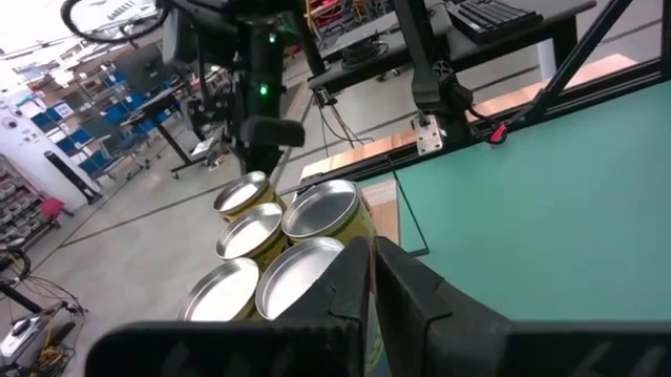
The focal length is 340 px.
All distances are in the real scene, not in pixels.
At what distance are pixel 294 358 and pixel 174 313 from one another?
2467 millimetres

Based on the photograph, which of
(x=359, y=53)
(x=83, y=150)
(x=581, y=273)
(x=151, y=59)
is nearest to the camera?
(x=581, y=273)

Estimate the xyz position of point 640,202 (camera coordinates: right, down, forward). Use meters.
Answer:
(0.381, 0.017, 0.417)

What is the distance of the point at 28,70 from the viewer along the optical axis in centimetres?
462.8

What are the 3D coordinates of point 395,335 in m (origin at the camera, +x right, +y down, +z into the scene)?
(0.013, 0.033, 0.076)

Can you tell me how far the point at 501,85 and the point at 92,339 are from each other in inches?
136.19

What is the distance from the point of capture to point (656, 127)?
0.498 meters

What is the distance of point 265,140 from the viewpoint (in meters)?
0.338

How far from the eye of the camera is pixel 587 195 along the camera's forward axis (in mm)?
460

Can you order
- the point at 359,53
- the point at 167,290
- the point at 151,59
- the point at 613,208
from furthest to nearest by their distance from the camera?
the point at 151,59 > the point at 167,290 > the point at 359,53 > the point at 613,208

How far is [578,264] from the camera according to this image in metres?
0.392

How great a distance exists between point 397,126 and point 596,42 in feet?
7.765

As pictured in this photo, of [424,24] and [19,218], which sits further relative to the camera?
[19,218]

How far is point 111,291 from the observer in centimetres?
276.6

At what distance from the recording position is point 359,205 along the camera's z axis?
0.263 metres

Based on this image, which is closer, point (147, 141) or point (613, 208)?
point (613, 208)

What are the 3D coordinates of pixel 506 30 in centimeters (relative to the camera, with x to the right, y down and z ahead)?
(45.2, -41.6, 88.9)

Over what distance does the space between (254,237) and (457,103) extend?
1.609 feet

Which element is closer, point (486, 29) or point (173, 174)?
point (486, 29)

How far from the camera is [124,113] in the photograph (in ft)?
17.035

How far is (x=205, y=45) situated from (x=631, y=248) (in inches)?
20.41

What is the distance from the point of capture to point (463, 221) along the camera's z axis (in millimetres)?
526

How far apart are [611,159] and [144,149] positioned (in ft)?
20.175
